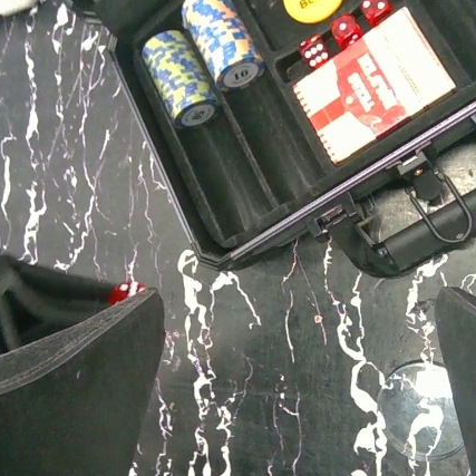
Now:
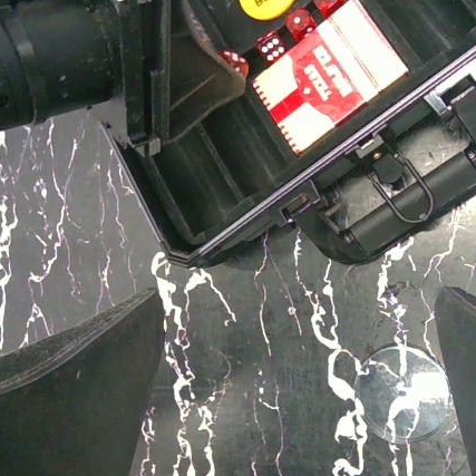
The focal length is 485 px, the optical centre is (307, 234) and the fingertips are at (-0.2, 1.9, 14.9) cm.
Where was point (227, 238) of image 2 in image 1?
[260, 244]
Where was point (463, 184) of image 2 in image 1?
out of view
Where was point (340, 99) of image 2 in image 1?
[383, 111]
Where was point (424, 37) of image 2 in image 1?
[472, 52]
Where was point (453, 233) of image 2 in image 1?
out of view
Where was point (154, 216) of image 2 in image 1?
[185, 214]
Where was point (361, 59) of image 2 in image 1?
[407, 72]
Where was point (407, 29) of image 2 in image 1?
[456, 43]
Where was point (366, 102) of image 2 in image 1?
[409, 116]
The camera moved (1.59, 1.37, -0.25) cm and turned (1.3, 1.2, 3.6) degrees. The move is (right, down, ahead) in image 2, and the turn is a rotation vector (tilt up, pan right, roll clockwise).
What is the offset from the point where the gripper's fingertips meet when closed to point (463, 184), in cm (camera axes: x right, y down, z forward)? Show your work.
Match in image 1: out of view, so can't triangulate
Depth by eye ≈ 30.3 cm
Right of the camera = (x - centre x) * depth / focal length = (463 - 307) * 30.3 / 485 = 9.7 cm
Down from the camera = (y - centre y) * depth / focal length = (184 - 234) * 30.3 / 485 = -3.1 cm
Offset = (right, down, depth) - fingertips = (9.7, -3.1, 30.3) - (-0.2, 1.9, 14.9) = (9.9, -5.0, 15.4) cm
Is that point where the fingertips would close? no
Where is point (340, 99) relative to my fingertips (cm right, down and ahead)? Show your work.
Match in image 1: (383, 111)
Lens distortion: small
With the camera's turn undone = (383, 111) rotated by (-1.3, -1.2, -3.6) degrees = (365, 119)
Parallax in x = 365 - 340 = 25 px
Pixels from centre = 365 - 307 = 58 px
Depth = (focal length * move right - pixels from centre * move ahead) / parallax = (485 * 1.59 - 58 * (-0.25)) / 25 = (771.15 - (-14.5)) / 25 = 785.65 / 25 = 31.4 cm
Right of the camera = (x - centre x) * depth / focal length = (340 - 307) * 31.4 / 485 = 2.1 cm
Down from the camera = (y - centre y) * depth / focal length = (99 - 234) * 31.4 / 485 = -8.7 cm
Offset = (right, down, depth) - fingertips = (2.1, -8.7, 31.4) - (-0.2, 1.9, 14.9) = (2.3, -10.6, 16.5) cm
Is that point where the fingertips would close? no
